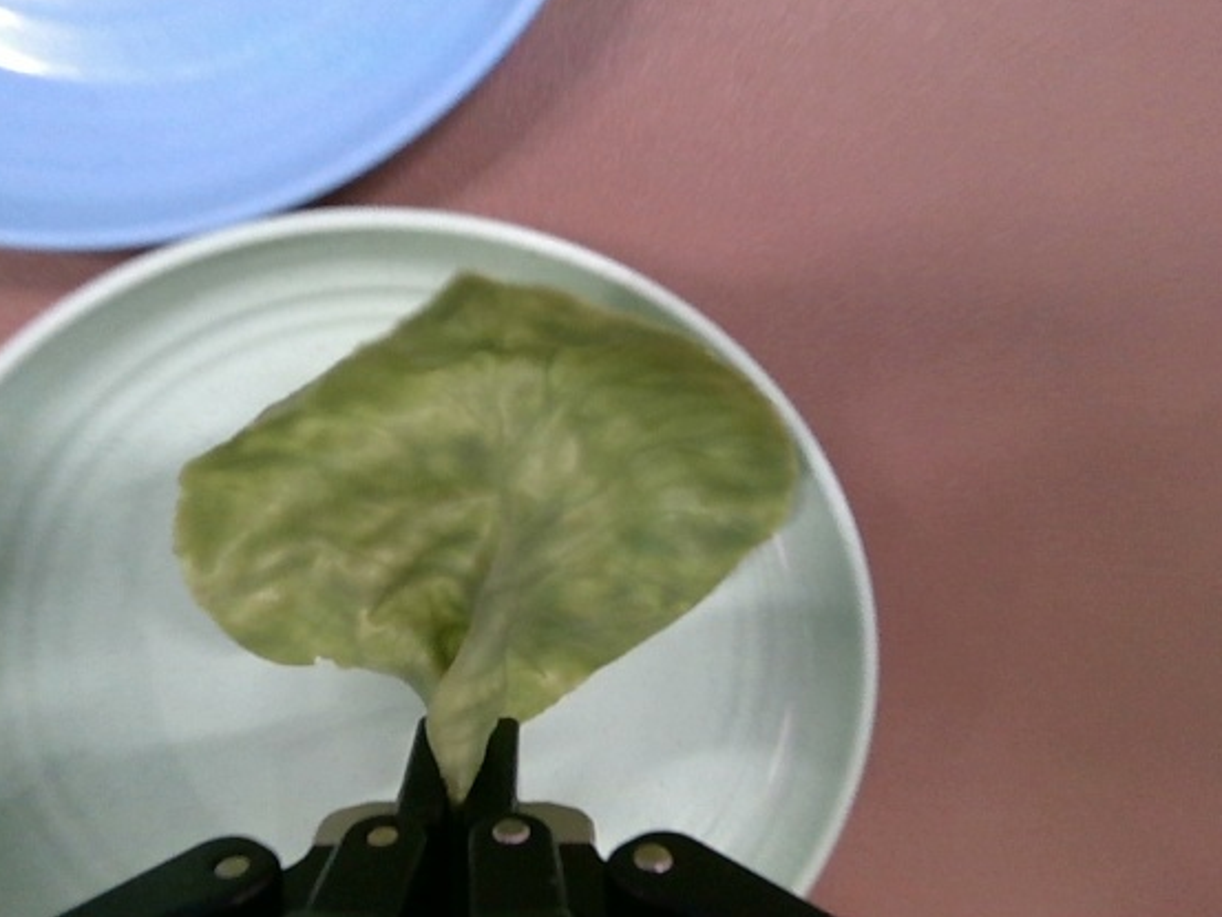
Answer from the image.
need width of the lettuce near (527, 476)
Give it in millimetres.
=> 101 millimetres, roughly.
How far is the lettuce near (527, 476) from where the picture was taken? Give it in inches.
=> Somewhere near 6.7 inches.
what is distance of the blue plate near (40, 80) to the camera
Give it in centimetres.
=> Close to 15.9 centimetres.
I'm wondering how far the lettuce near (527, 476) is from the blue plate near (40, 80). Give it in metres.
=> My estimate is 0.119 metres.
